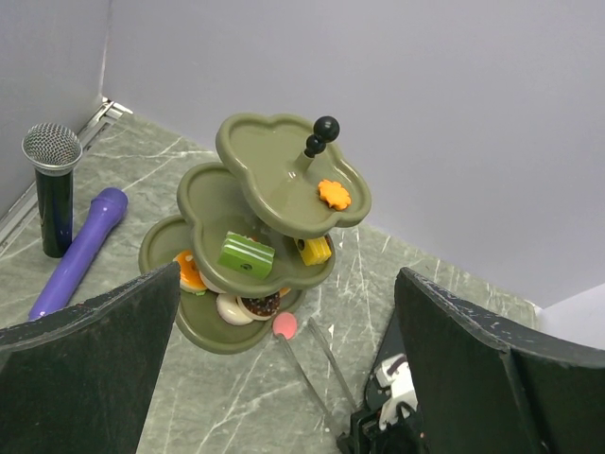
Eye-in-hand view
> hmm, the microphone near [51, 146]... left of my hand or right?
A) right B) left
B
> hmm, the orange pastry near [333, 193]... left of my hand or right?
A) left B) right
B
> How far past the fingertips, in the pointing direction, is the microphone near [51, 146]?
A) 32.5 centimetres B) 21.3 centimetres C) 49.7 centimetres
B
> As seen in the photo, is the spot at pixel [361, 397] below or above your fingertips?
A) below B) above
A
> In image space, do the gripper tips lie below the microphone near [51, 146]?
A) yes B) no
A
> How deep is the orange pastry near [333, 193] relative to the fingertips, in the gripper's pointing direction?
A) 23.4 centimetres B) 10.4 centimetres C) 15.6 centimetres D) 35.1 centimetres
A
